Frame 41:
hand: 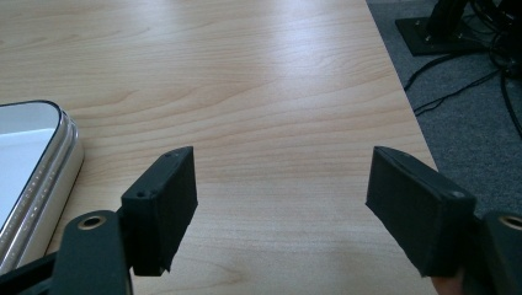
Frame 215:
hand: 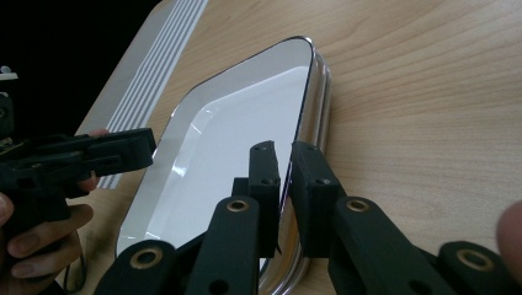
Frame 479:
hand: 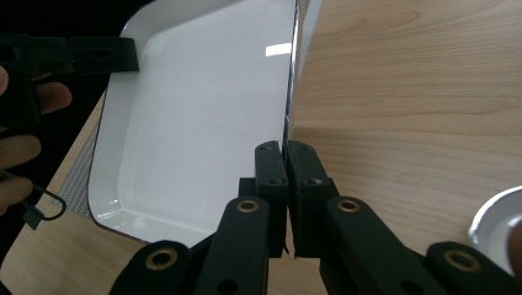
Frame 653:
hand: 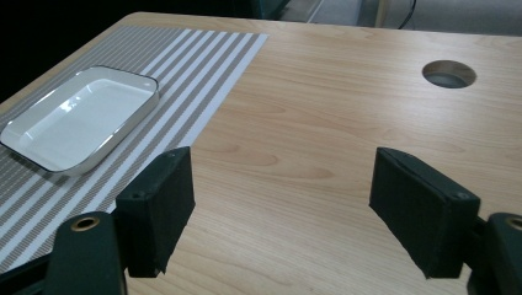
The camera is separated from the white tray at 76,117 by thirty-four centimetres.
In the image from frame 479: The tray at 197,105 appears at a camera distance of seventeen centimetres.
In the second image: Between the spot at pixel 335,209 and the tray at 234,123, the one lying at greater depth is the tray at 234,123.
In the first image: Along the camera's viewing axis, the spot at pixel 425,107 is one hundred one centimetres out.
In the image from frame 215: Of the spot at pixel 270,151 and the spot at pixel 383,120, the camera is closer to the spot at pixel 270,151.
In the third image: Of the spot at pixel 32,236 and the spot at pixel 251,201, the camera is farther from the spot at pixel 32,236.
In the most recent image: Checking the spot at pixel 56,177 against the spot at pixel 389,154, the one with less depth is the spot at pixel 389,154.
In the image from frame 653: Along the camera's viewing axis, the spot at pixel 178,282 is nineteen centimetres out.
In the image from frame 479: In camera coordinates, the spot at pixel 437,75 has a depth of nineteen centimetres.
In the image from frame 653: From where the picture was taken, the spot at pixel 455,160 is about twenty-two centimetres away.
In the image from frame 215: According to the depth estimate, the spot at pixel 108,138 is twenty-one centimetres from the camera.
